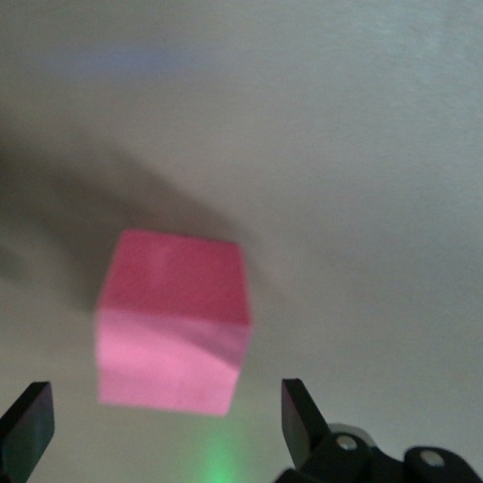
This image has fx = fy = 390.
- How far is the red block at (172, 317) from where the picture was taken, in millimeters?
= 148
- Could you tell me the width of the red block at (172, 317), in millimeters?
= 58
